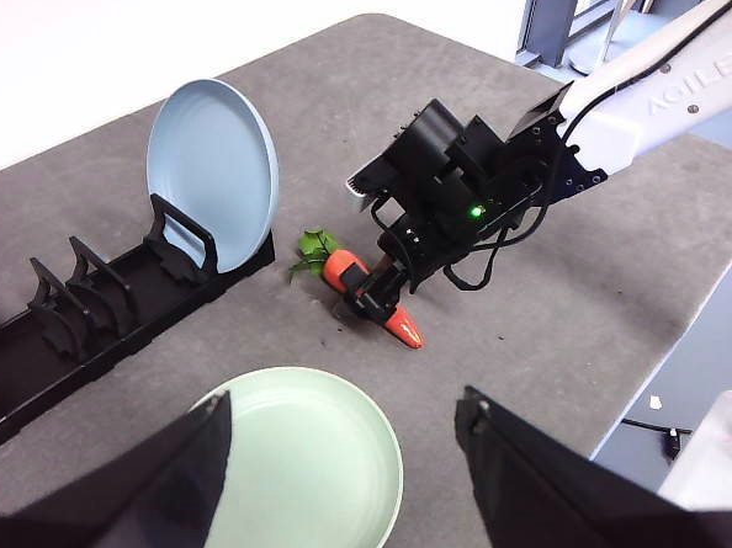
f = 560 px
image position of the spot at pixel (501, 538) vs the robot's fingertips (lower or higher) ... lower
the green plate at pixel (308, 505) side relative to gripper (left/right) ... left
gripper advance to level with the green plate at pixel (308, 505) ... 0.254 meters
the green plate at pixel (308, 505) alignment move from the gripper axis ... left by 0.031 meters and down by 0.250 meters
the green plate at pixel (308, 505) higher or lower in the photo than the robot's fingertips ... lower
